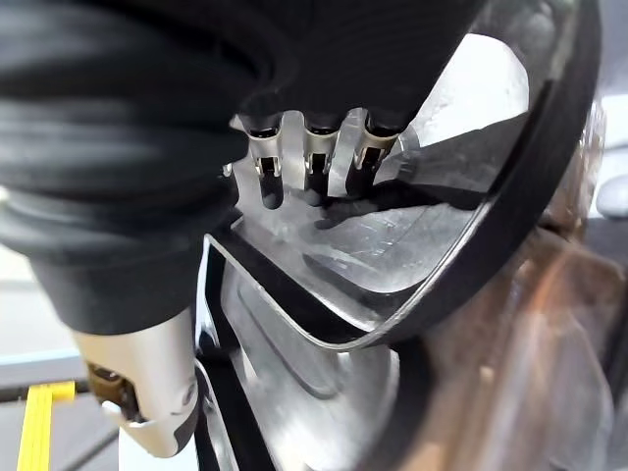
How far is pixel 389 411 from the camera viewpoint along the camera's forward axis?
147 millimetres

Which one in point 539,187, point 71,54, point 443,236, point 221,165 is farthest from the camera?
point 443,236

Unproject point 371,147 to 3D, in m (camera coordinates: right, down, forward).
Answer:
(0.029, -0.042, 0.126)

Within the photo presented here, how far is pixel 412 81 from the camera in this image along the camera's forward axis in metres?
0.075

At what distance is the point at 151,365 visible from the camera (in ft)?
0.252

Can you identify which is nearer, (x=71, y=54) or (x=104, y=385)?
(x=71, y=54)

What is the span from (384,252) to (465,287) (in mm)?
58

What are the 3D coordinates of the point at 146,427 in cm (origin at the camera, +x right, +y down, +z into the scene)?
(-4.3, 5.0, 8.7)

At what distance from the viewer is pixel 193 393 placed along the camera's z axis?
0.092 metres

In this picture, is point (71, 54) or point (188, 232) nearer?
point (71, 54)

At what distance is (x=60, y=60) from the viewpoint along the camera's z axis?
0.126 feet

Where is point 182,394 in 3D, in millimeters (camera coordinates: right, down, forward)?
(-33, 41, 87)

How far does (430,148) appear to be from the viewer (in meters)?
0.140

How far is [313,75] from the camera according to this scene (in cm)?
6.8

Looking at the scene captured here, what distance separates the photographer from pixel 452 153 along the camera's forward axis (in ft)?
0.429

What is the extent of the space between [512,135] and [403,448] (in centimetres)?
13.7

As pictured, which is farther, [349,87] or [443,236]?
[443,236]

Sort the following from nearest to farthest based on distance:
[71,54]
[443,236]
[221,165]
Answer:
1. [71,54]
2. [221,165]
3. [443,236]

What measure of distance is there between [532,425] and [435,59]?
0.440ft

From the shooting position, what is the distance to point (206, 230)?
6.5cm

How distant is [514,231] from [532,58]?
0.055m

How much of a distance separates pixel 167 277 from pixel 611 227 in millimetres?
155

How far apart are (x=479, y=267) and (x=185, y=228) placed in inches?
3.35
